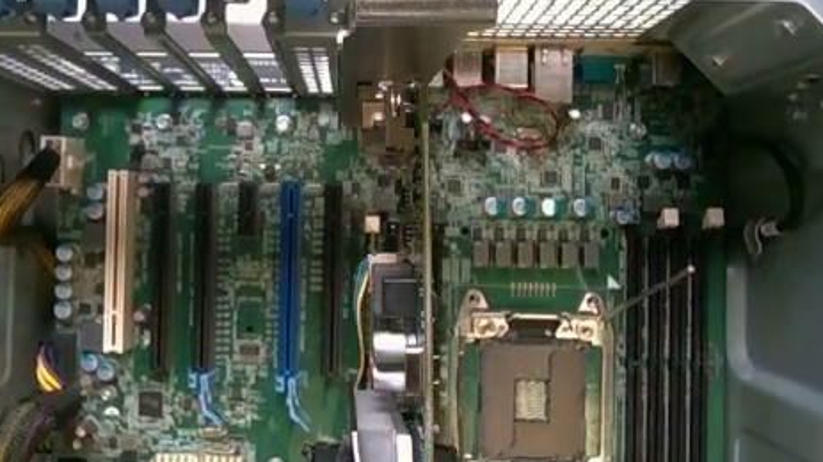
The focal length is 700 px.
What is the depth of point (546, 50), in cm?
30.8
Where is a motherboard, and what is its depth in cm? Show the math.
Location: (235, 233)
Edges: (55, 318), (718, 293)
Span in pixels = sqrt((718 - 55)^2 + (318 - 293)^2) = 663 px
Physical span ≈ 31.9 cm
Distance from the camera = focal length * physical span / span in pixels = 700 * 31.9 / 663 = 33.7 cm
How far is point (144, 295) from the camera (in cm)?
34.2
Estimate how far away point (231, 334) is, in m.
0.340
